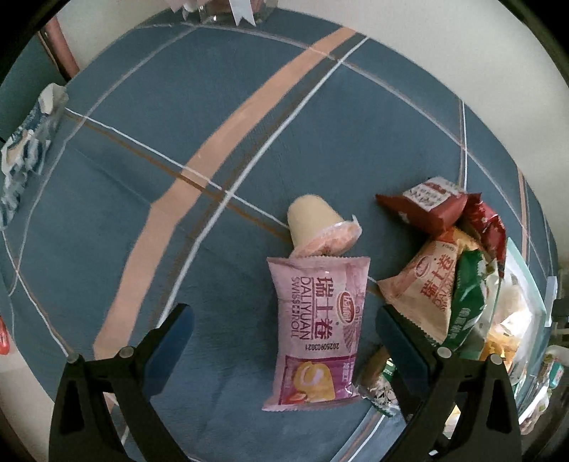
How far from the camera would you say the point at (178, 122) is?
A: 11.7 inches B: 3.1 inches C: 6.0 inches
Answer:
C: 6.0 inches
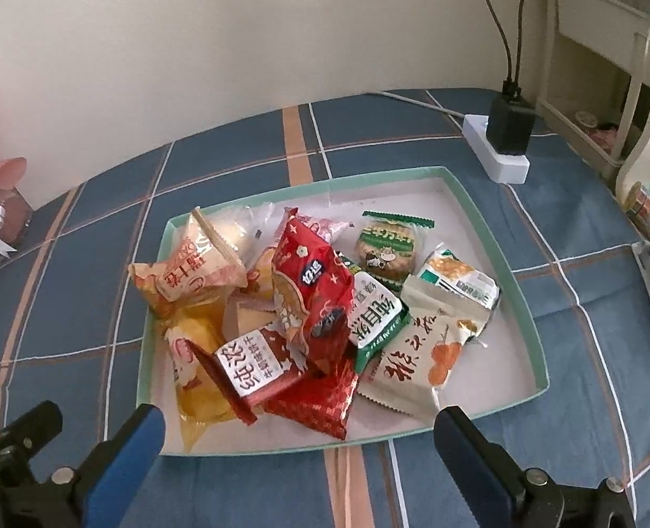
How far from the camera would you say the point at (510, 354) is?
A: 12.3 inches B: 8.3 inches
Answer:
B: 8.3 inches
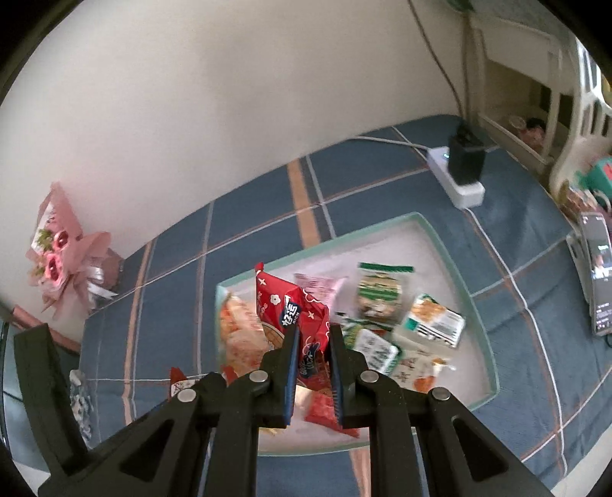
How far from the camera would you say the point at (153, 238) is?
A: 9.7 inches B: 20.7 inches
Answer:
B: 20.7 inches
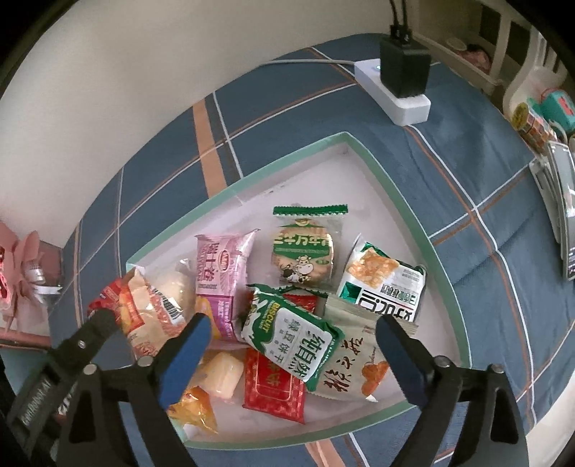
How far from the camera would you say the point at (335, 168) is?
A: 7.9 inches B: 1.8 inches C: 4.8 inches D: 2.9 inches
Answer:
A: 7.9 inches
